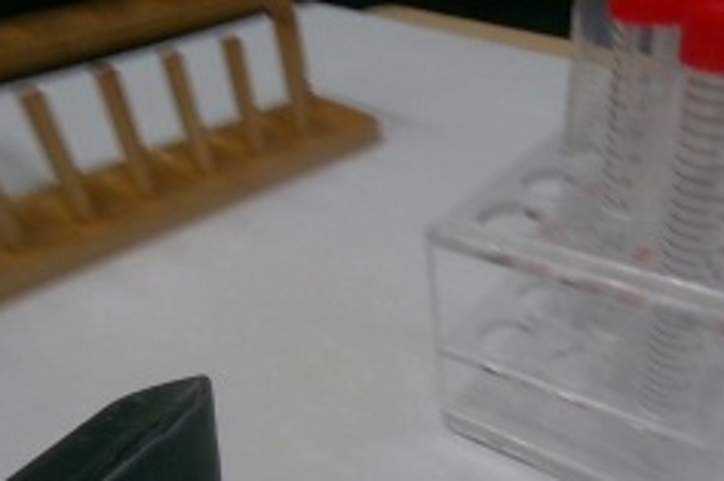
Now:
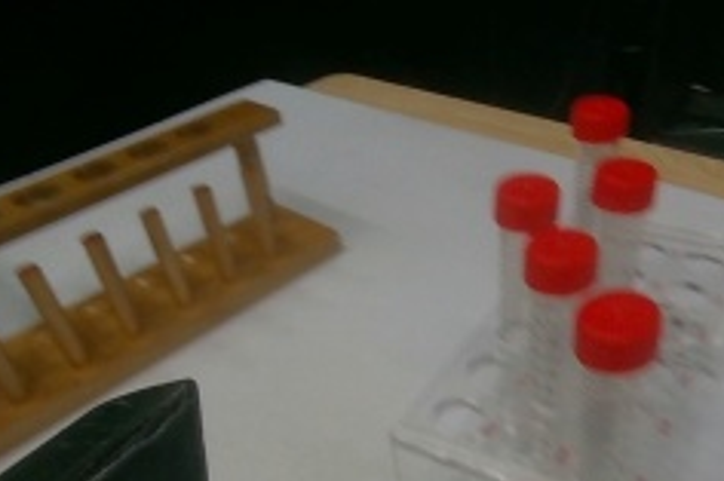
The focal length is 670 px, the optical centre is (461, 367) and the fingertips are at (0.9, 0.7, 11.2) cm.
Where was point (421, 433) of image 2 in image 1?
[466, 230]
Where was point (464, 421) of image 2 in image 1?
[518, 224]
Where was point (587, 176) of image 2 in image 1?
out of view
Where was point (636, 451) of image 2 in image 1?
out of view
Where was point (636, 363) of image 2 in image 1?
out of view
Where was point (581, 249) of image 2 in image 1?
out of view
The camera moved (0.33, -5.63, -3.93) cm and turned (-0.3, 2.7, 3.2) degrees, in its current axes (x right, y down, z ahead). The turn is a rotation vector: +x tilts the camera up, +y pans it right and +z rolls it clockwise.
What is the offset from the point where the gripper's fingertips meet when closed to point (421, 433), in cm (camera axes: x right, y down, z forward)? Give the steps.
Same point in image 1: (466, 230)
Lens distortion: small
Corrected for the turn = (466, 230) rotated by (0.3, -2.7, -3.2) degrees = (427, 227)
Parallax in y = 227 − 433 = -206 px
Pixels from centre = 227 − 367 = -140 px
Depth = (focal length × move down − pixels from centre × move ahead) ÷ parallax = (670 × (-5.63) − (-140) × (-3.93)) ÷ (-206) = (-3772.1 − 550.2) ÷ (-206) = -4322.3 ÷ (-206) = 21.0 cm
Right of the camera = (x − centre x) × depth ÷ focal length = (421 − 461) × 21.0 ÷ 670 = -1.3 cm
Down from the camera = (y − centre y) × depth ÷ focal length = (433 − 367) × 21.0 ÷ 670 = 2.1 cm
From the fingertips = (right, down, depth) − fingertips = (-1.3, 2.1, 21.0) − (0.9, 0.7, 11.2) = (-2.2, 1.4, 9.8) cm
Is that point where the fingertips would close? no
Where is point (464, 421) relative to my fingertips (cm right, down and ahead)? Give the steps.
Same point in image 1: (518, 224)
Lens distortion: small
Corrected for the turn = (518, 224) rotated by (0.3, -2.7, -3.2) degrees = (478, 219)
Parallax in y = 219 − 421 = -202 px
Pixels from centre = 219 − 367 = -148 px
Depth = (focal length × move down − pixels from centre × move ahead) ÷ parallax = (670 × (-5.63) − (-148) × (-3.93)) ÷ (-202) = (-3772.1 − 581.64) ÷ (-202) = -4353.74 ÷ (-202) = 21.6 cm
Right of the camera = (x − centre x) × depth ÷ focal length = (464 − 461) × 21.6 ÷ 670 = 0.1 cm
Down from the camera = (y − centre y) × depth ÷ focal length = (421 − 367) × 21.6 ÷ 670 = 1.7 cm
From the fingertips = (right, down, depth) − fingertips = (0.1, 1.7, 21.6) − (0.9, 0.7, 11.2) = (-0.8, 1.0, 10.4) cm
Is that point where the fingertips would close? no
